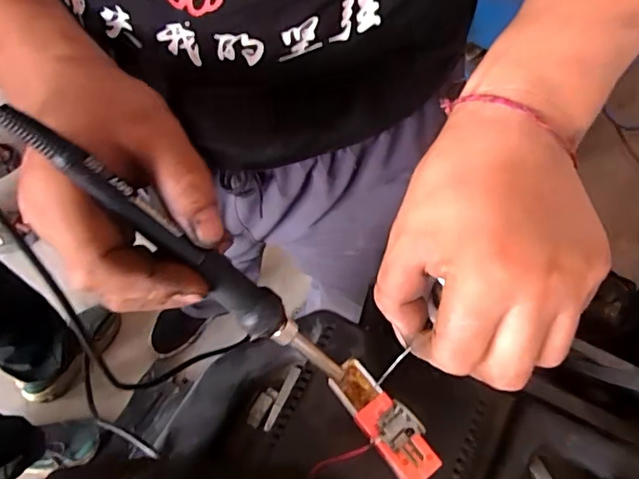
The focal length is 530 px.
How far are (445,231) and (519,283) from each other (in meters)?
0.04

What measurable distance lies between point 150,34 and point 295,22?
78mm

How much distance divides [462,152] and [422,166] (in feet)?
0.08

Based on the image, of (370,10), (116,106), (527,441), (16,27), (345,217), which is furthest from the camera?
(345,217)

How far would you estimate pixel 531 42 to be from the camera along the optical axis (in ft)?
0.80

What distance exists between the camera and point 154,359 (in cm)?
125.6

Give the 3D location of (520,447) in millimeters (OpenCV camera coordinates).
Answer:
(134, 139, 355)

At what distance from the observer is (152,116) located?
9.26 inches

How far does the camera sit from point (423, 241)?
245 millimetres

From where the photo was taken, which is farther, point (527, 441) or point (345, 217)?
point (345, 217)

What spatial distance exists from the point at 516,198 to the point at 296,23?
0.14 m

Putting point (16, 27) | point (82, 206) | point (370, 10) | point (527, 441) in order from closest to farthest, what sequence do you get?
1. point (82, 206)
2. point (16, 27)
3. point (370, 10)
4. point (527, 441)

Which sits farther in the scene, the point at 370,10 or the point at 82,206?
the point at 370,10

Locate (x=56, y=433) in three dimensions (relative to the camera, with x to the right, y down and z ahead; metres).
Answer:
(-0.553, 0.409, 1.107)

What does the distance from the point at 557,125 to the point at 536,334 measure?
0.09 meters

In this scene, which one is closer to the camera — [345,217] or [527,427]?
[527,427]

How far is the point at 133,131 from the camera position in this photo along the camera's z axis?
0.23m

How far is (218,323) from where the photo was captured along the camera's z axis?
4.241ft

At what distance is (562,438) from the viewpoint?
354mm

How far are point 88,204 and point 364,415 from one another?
18.0 centimetres

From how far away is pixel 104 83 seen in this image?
9.87 inches

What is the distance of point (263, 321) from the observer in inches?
9.69

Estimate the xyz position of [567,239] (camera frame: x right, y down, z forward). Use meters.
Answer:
(0.104, 0.000, 0.225)
